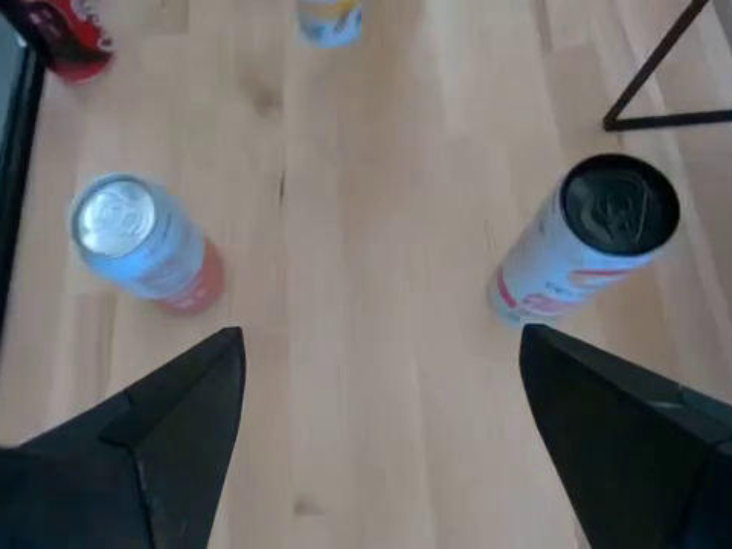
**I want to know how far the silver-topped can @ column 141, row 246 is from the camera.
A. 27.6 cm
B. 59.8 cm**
A

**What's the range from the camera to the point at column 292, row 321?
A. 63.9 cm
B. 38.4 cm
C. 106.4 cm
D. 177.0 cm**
B

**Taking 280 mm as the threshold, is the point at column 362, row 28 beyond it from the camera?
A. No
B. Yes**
B

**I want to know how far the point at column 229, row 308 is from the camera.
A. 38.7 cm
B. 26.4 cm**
A

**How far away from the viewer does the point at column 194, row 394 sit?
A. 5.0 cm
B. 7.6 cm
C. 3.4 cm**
B

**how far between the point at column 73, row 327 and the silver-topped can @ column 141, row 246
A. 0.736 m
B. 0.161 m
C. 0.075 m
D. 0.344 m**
B

